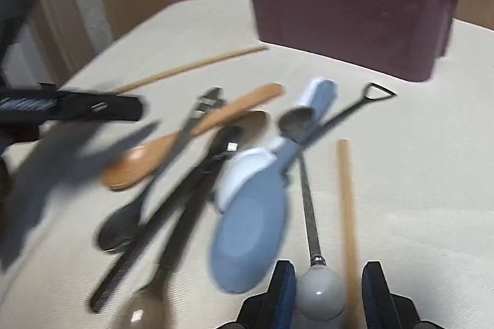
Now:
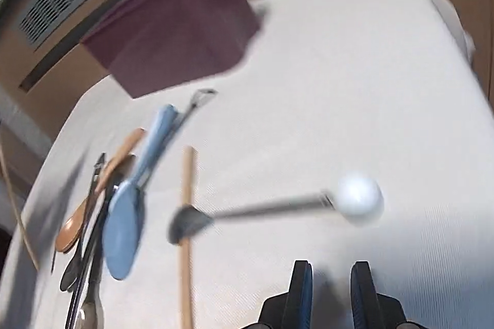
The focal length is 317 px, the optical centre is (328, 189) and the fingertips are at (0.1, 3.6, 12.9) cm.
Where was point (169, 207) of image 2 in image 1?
[323, 219]
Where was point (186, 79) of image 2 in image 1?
[354, 61]
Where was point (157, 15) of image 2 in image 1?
out of view
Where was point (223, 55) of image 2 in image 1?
[417, 61]
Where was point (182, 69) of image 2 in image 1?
[359, 48]
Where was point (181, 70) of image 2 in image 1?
[356, 49]
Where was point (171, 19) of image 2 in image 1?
out of view
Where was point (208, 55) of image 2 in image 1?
[402, 52]
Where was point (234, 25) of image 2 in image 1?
[441, 36]
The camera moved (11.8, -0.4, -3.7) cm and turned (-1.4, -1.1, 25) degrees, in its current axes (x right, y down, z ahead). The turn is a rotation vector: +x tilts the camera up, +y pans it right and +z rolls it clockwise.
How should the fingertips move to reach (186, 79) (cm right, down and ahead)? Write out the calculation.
Same point in image 1: (354, 61)
Lens distortion: too large to triangulate
Estimated depth ≈ 28.3 cm
Right of the camera ≈ -14.3 cm
Down from the camera ≈ -11.1 cm
From the fingertips = (right, down, depth) - fingertips = (-14.3, -11.1, 28.3) - (0.1, 3.6, 12.9) = (-14.4, -14.7, 15.4) cm
Between the fingers? no
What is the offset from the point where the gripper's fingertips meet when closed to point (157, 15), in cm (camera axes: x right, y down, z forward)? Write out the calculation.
Same point in image 1: out of view, so can't triangulate
Estimated depth ≈ 21.3 cm
Right of the camera ≈ -14.7 cm
Down from the camera ≈ -15.0 cm
From the fingertips = (right, down, depth) - fingertips = (-14.7, -15.0, 21.3) - (0.1, 3.6, 12.9) = (-14.8, -18.6, 8.4) cm
Between the fingers? no
